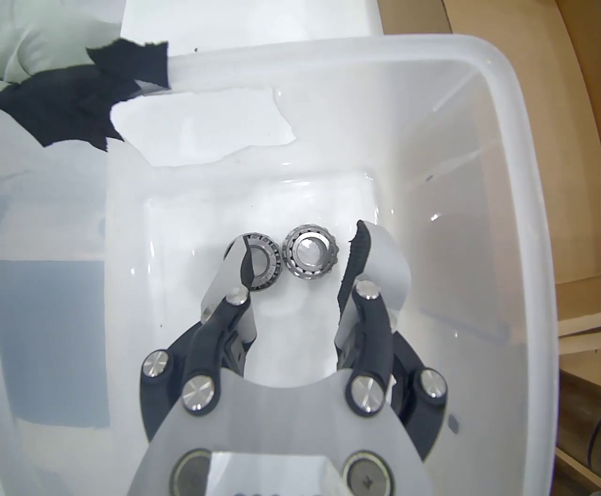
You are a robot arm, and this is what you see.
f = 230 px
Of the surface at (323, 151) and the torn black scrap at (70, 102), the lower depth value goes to the torn black scrap at (70, 102).
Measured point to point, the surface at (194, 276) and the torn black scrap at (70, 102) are 11.5 cm apart.
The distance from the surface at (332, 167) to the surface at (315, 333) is 11.8 cm.
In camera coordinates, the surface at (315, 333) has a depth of 15.8 cm.
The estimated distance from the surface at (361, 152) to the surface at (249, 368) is 16.5 cm.
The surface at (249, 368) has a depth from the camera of 15.8 cm.
